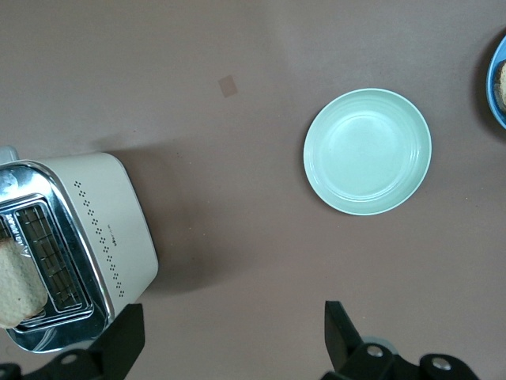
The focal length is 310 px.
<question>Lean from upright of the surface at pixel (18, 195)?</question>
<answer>About 84°.</answer>
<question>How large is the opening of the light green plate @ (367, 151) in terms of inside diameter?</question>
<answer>About 185 millimeters.</answer>
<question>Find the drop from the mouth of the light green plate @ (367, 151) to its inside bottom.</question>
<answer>About 13 millimeters.</answer>
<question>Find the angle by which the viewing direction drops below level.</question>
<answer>About 79°.</answer>
